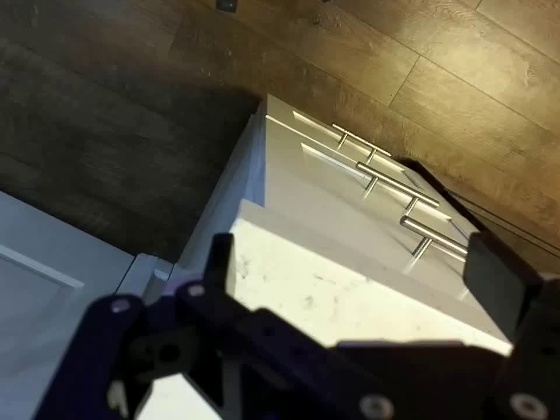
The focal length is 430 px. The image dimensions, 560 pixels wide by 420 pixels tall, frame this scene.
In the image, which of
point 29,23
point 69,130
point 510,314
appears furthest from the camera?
point 69,130

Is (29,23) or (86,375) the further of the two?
(29,23)

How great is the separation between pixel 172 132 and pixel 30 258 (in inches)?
20.06

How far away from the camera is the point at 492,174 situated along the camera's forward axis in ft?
3.80

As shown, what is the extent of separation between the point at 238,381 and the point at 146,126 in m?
1.09

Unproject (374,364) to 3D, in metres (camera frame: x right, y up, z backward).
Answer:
(0.020, -0.033, -0.091)

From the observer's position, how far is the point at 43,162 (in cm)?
115.7

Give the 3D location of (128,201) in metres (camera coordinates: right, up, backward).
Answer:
(-0.430, 0.024, -1.204)

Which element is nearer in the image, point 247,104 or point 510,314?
point 510,314

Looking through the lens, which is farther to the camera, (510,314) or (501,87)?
(501,87)

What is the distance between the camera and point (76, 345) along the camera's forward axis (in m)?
0.09

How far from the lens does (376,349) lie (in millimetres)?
98

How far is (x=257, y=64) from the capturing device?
1035mm

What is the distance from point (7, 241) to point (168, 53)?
0.66m

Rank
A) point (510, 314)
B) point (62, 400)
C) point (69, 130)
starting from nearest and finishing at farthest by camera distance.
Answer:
point (62, 400)
point (510, 314)
point (69, 130)

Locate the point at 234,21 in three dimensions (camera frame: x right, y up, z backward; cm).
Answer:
(-10.5, 43.9, -99.4)

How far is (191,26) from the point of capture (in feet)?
3.29

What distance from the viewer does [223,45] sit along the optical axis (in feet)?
3.35

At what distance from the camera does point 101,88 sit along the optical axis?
1.07 m

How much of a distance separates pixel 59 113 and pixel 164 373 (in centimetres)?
115.6

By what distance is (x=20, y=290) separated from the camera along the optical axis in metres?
1.05

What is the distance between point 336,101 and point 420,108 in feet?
0.70

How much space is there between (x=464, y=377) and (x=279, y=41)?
3.354 ft
